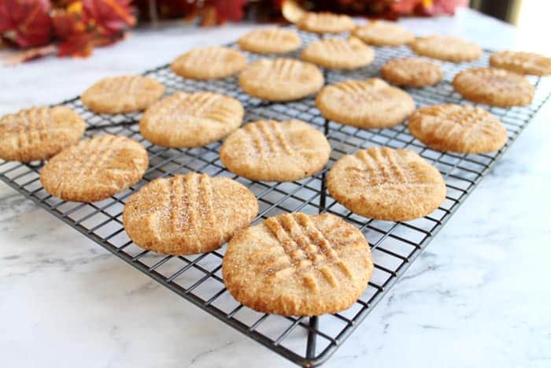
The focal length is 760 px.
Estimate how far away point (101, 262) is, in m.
0.369
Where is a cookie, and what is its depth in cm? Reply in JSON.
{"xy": [297, 265], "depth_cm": 32.4}
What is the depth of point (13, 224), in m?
0.395
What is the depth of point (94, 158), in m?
0.404
